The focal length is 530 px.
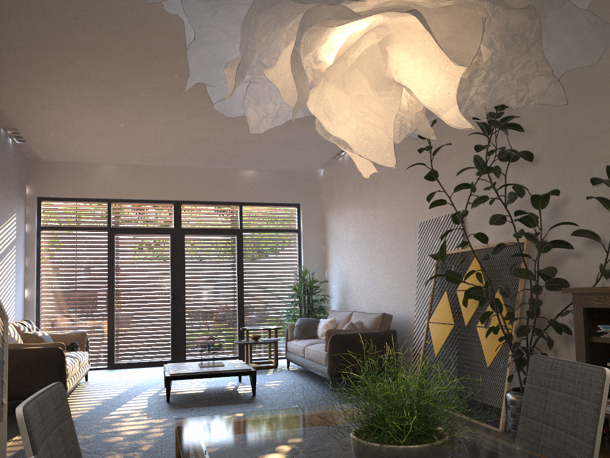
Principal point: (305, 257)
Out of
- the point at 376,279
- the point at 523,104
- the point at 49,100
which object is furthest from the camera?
the point at 376,279

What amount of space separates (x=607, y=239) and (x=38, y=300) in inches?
324

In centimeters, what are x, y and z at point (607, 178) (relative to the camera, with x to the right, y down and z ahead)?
(218, -58, 380)

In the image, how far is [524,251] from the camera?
178 inches

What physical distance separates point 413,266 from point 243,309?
13.0 ft

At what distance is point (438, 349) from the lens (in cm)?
549

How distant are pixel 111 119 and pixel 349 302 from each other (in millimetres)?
4566

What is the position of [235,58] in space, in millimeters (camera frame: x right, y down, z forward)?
(-181, -517, 1365)

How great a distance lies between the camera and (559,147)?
4253 mm

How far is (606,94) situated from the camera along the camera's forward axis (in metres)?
3.81

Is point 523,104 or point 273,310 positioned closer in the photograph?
point 523,104

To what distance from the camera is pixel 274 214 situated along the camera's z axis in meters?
9.99

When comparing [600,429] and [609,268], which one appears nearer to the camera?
[600,429]

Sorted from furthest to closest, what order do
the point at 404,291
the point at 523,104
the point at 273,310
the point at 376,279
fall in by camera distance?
the point at 273,310, the point at 376,279, the point at 404,291, the point at 523,104

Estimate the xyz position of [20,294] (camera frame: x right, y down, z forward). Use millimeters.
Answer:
(-4453, 567, 8257)

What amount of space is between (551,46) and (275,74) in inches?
27.9

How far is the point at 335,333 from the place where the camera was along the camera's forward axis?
6.59 meters

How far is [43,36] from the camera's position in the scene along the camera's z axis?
14.7ft

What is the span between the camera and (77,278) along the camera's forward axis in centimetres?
894

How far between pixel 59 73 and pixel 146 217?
4.26m

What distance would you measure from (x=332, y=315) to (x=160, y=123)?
3845mm

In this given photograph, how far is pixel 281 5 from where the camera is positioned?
1107mm

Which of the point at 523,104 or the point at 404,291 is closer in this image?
the point at 523,104
